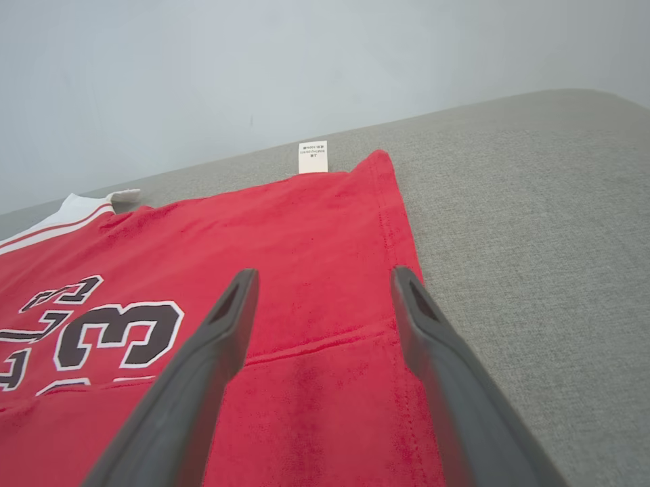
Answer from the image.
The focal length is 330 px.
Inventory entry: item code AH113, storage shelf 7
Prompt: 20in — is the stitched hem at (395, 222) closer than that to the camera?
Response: Yes.

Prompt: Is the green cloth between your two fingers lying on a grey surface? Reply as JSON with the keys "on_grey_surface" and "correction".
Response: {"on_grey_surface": true, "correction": "The cloth is red, not green."}

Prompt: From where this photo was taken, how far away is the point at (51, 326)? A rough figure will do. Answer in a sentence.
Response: The camera's distance to the point at (51, 326) comes out to 9in.

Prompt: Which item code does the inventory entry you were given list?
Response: Item code AH113

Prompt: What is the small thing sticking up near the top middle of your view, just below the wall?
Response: It is a white tag with small dark print on it.

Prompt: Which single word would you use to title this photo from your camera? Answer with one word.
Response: Jersey

